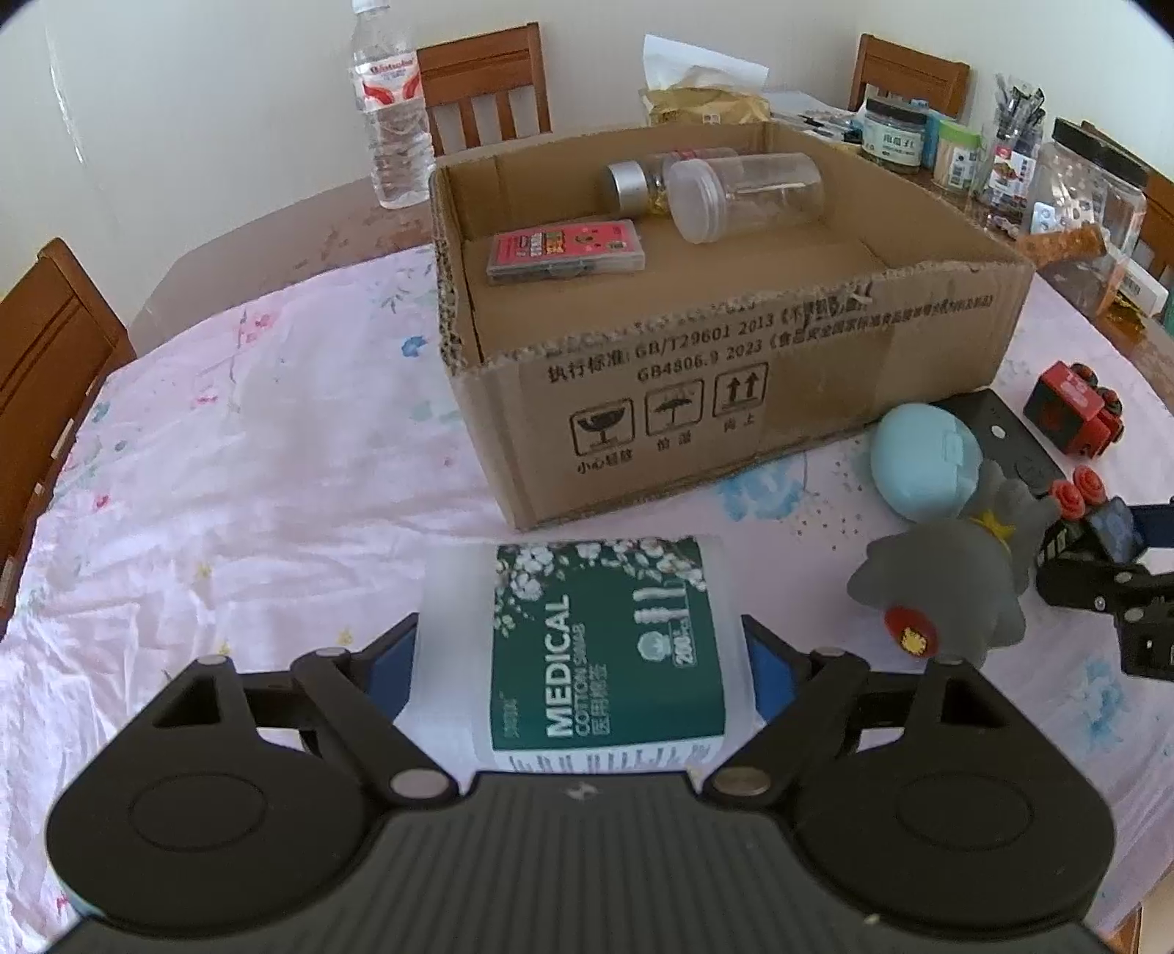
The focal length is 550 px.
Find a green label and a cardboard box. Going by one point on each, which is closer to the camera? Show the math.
Green label: pixel (605, 643), depth ≈ 12.3 cm
Cardboard box: pixel (601, 392), depth ≈ 15.6 cm
Depths: 12.3 < 15.6
Closer: green label
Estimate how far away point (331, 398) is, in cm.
25.8
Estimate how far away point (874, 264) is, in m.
0.27
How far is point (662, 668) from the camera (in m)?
0.12
